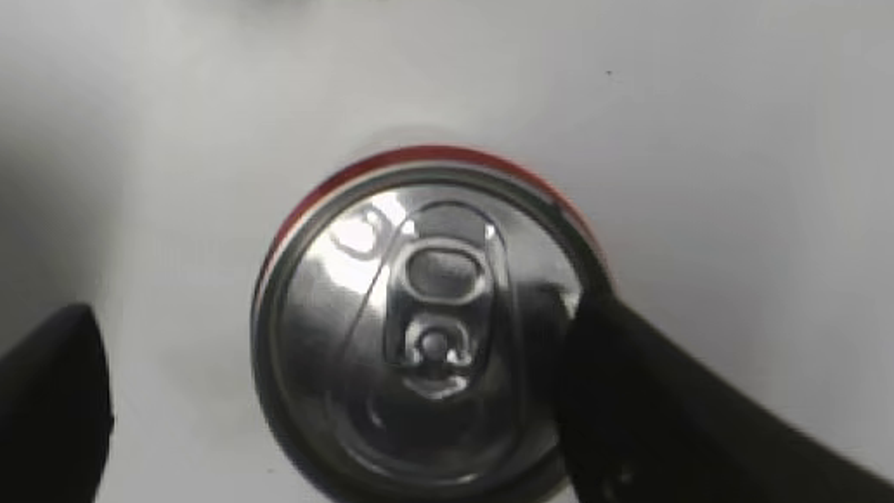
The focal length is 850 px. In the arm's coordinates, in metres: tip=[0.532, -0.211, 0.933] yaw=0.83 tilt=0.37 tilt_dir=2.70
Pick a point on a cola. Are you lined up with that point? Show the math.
Cola: pixel (418, 333)
Going straight down, the gripper lands at: (341, 367)
Error right in the image: about 0.011 m
Error up in the image: about 0.006 m
Image right, in the arm's axes = (cos(yaw), sin(yaw)) = (cos(0.83), sin(0.83)) = (0.675, 0.738)
Image up, in the arm's axes = (-sin(yaw), cos(yaw)) = (-0.738, 0.675)
Move = error right * image right + error up * image up = 0.011 * (0.675, 0.738) + 0.006 * (-0.738, 0.675) = (0.003, 0.012) m
New position = tip + move = (0.532, -0.211) + (0.003, 0.012) = (0.535, -0.199) m
Length of the move = sqrt(0.003^2 + 0.012^2) = 0.012 m
Lined up (within 0.02 m)? 0.012 < 0.02, so yes
